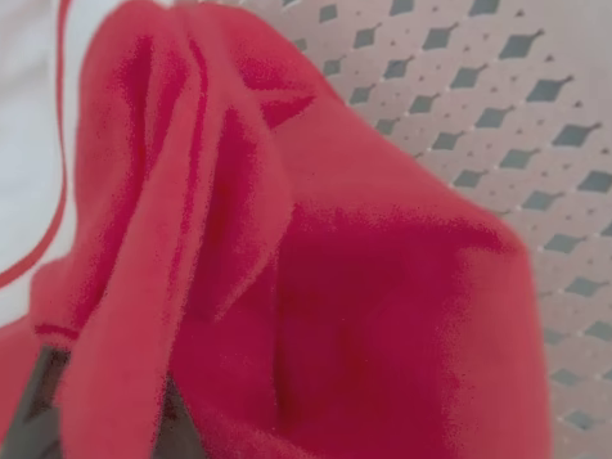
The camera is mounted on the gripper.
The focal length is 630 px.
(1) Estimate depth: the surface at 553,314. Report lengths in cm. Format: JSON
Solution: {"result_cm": 17.4}
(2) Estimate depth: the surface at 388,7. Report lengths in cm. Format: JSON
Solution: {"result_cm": 16.1}
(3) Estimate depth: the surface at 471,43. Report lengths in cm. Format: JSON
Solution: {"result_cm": 15.5}
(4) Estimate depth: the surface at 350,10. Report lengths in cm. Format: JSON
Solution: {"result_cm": 16.5}
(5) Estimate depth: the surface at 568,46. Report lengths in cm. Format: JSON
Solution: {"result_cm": 14.5}
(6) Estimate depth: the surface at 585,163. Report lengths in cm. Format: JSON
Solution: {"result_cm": 15.4}
